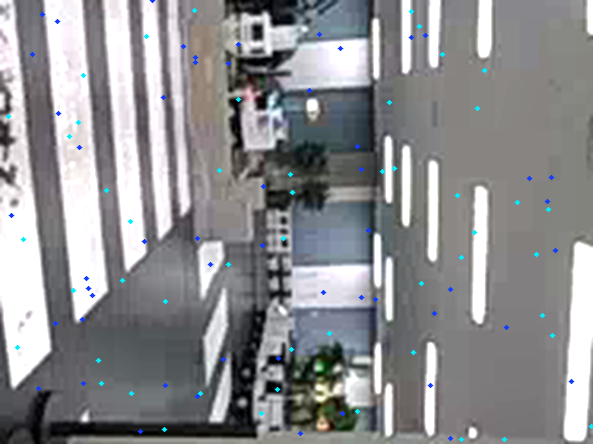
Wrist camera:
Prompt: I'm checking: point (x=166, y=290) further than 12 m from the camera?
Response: no

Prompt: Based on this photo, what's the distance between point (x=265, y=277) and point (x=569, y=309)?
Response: around 10.2 m

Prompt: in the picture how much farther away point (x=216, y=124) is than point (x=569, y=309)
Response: around 2.8 m

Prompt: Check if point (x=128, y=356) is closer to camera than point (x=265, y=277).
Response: yes

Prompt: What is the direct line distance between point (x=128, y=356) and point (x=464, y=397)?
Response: around 4.2 m

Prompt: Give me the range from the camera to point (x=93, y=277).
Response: around 3.5 m

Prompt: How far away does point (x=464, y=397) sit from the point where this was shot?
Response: around 7.2 m

